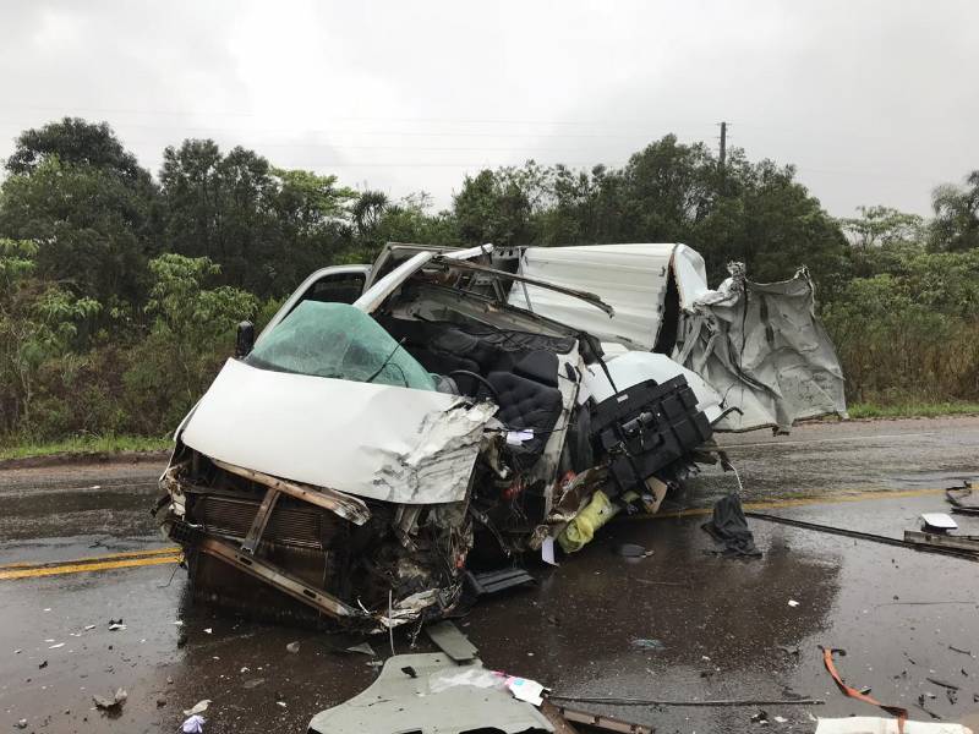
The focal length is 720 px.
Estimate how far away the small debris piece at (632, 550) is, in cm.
513.7
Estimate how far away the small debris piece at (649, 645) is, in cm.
377.1
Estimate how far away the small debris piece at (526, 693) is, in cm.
325.6
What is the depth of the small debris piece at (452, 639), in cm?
370.3
